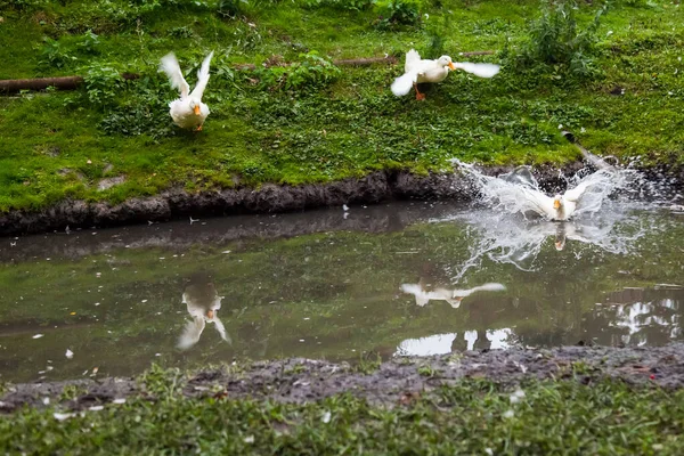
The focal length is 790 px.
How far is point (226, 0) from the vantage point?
1625 cm

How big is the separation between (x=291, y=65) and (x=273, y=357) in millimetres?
8550

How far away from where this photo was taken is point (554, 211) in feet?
35.2

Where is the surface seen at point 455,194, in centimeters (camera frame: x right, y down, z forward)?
(170, -50, 1192)

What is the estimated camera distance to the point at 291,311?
8.06m

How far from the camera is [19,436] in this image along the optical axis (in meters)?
4.68

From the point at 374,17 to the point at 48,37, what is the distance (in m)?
6.65

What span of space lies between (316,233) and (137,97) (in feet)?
14.5

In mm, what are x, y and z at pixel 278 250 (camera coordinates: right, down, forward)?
(-821, 288, 10305)

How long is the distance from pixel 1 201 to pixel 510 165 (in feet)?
24.3

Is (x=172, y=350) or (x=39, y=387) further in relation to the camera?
(x=172, y=350)

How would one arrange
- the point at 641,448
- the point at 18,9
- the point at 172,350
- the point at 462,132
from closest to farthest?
the point at 641,448 → the point at 172,350 → the point at 462,132 → the point at 18,9

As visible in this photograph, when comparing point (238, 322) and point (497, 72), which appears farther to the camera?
point (497, 72)

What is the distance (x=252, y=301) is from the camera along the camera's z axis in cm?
843

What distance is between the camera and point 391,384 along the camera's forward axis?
5.53 m

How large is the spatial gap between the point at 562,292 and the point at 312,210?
468 centimetres

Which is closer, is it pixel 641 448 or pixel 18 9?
pixel 641 448

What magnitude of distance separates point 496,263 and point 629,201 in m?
3.44

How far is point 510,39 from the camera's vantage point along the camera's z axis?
52.2 ft

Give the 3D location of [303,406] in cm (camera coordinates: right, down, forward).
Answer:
(-24, 114, 507)

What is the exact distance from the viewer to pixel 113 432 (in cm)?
467

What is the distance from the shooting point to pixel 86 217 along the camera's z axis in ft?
37.3

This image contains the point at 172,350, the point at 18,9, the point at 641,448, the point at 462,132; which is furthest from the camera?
the point at 18,9
